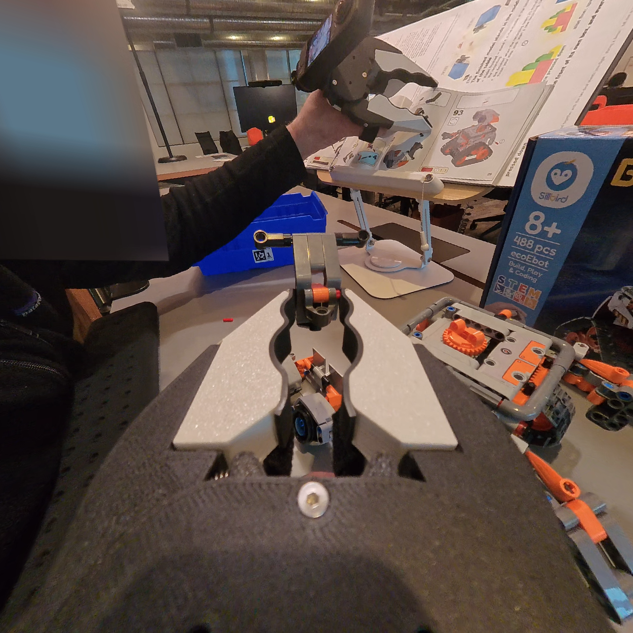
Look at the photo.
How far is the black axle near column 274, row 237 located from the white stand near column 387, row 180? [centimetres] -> 32.9 centimetres
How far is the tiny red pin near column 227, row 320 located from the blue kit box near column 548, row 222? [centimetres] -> 41.4 centimetres
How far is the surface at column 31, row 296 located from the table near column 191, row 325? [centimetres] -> 18.9 centimetres
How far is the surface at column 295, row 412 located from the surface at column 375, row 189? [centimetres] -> 36.9 centimetres
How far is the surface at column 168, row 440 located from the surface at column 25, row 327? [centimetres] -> 31.6 centimetres
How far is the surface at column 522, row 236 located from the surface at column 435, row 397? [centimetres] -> 28.7 centimetres
